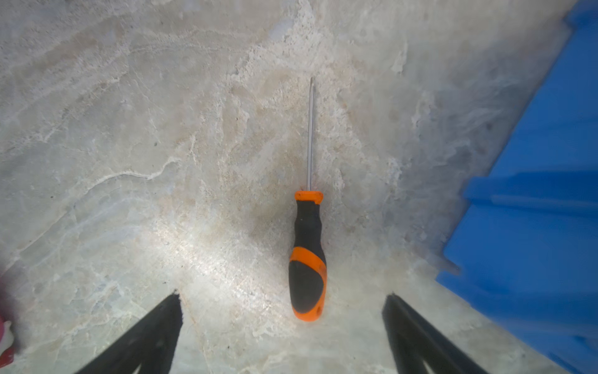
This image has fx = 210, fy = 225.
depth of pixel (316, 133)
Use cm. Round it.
15 centimeters
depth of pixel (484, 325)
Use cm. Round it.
16 centimeters
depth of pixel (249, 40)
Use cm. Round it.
15 centimeters
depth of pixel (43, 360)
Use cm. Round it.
15 centimeters
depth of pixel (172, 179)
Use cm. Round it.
15 centimeters
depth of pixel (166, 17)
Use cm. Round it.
15 centimeters
